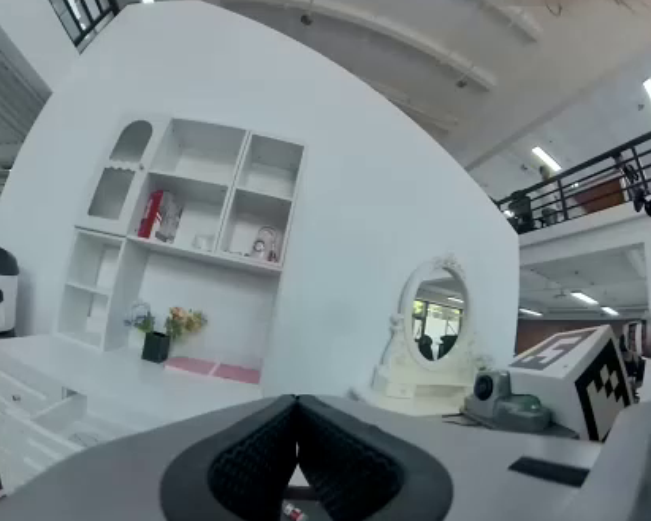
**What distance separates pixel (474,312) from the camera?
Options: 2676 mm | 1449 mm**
1449 mm

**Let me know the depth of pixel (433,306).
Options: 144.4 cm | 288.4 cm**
144.4 cm

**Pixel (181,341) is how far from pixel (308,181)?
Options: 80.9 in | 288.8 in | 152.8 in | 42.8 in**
42.8 in

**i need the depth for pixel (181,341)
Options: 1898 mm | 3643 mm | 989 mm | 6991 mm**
989 mm

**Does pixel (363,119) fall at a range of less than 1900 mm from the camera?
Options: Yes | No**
Yes

